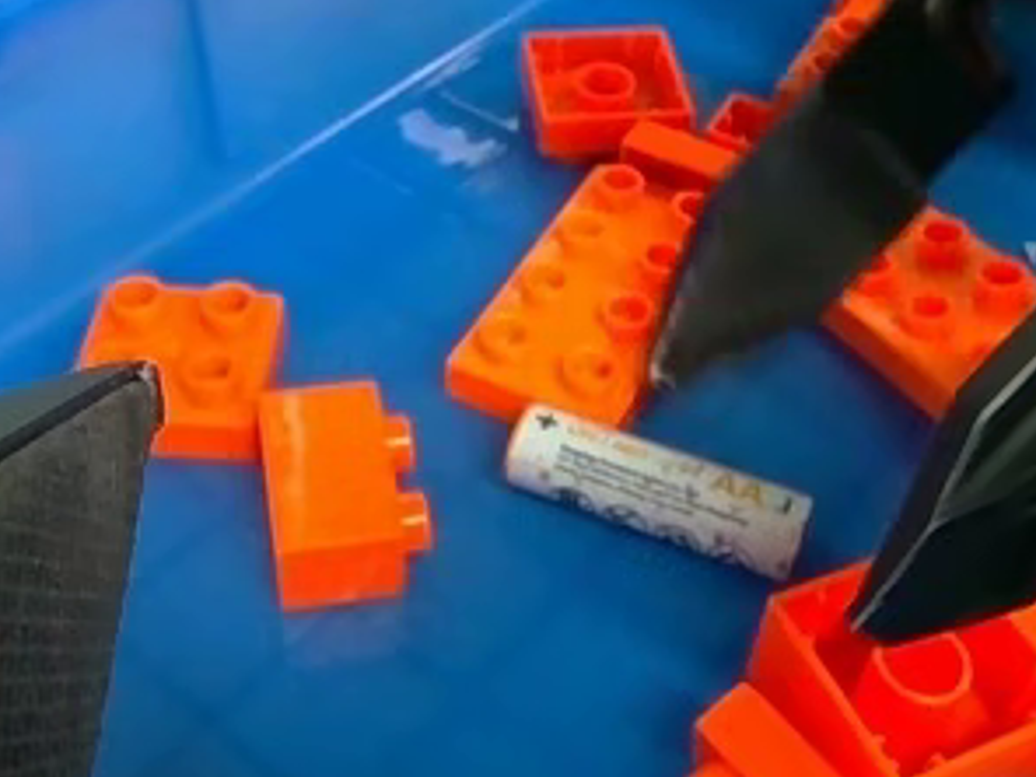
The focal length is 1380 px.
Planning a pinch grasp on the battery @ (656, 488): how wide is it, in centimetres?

1.3 centimetres

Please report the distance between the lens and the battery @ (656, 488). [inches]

7.9 inches

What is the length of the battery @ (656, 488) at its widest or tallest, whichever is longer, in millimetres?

45 millimetres

